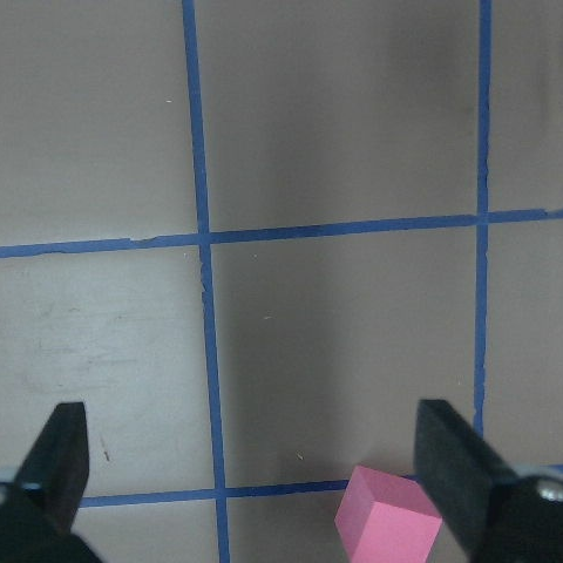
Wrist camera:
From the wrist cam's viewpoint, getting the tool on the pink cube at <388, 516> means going down.
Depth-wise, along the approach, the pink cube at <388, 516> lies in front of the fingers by 25.2 centimeters.
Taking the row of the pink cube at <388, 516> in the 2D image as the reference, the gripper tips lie above it.
